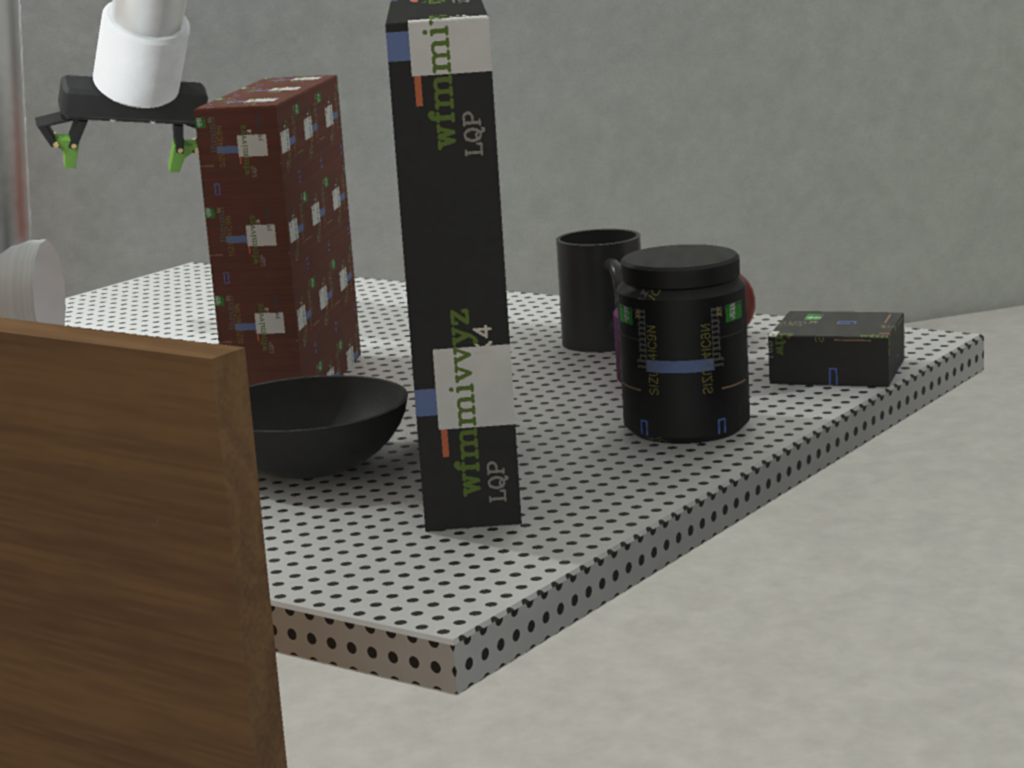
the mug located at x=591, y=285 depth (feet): 4.9
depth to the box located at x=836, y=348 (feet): 4.5
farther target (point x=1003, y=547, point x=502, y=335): point x=1003, y=547
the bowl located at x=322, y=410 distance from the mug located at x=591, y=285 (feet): 0.9
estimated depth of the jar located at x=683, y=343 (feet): 4.1
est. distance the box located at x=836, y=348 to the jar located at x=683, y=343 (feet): 0.6
